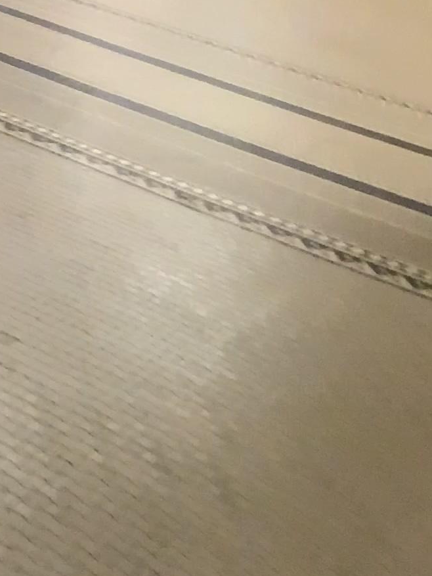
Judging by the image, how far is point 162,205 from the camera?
3400mm

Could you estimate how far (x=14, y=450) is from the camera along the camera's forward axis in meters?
2.04

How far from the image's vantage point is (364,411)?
2.44 m

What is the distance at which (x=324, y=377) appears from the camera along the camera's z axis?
101 inches

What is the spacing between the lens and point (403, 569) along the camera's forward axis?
1.93 meters

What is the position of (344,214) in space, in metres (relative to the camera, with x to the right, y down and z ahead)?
(0.44, -0.25, 3.62)

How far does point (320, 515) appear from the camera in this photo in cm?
204

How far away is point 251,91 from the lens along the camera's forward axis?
483 cm

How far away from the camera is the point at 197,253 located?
3093 mm

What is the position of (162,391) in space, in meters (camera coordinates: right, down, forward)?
(-0.12, 0.23, 2.35)

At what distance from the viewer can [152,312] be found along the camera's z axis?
2695 millimetres

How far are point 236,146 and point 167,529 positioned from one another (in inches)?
94.0

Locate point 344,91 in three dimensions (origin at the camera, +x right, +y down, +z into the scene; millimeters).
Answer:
(606, -920, 5093)
